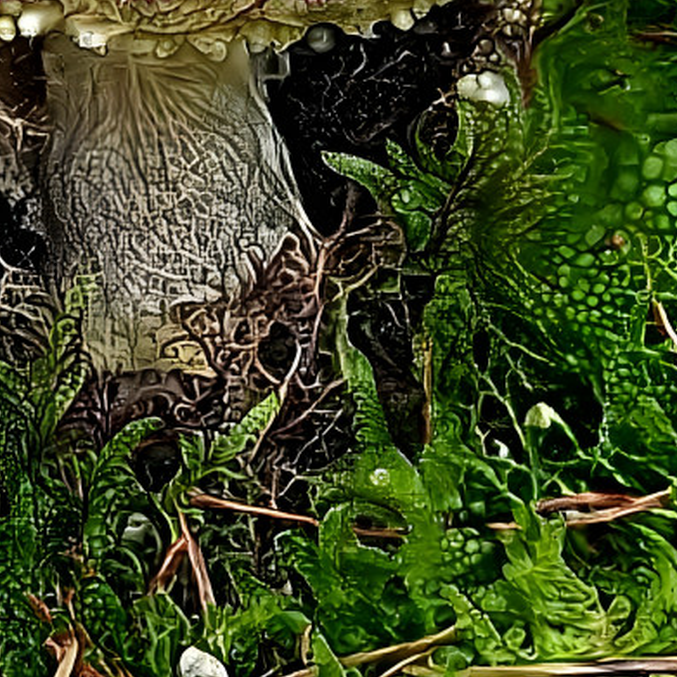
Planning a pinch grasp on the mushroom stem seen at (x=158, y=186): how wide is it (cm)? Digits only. 3
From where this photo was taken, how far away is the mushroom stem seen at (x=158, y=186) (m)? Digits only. 0.28
